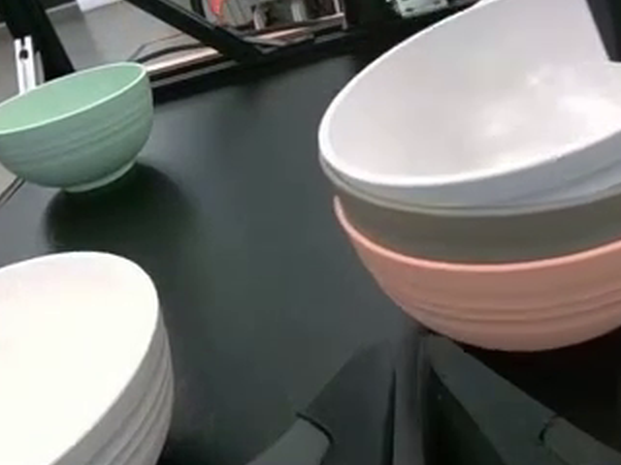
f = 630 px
Along the viewing direction, how far away is the spot at pixel (x=156, y=183) (metres)? Round it. Leave out the unit.
0.54
Say the depth of the spot at pixel (x=391, y=258). (Unit: metres) Round it. Leave out the unit.
0.21
Tell me the distance from the viewpoint to the spot at pixel (x=507, y=142). (Unit: metres) Round it. Leave out the unit.
0.29
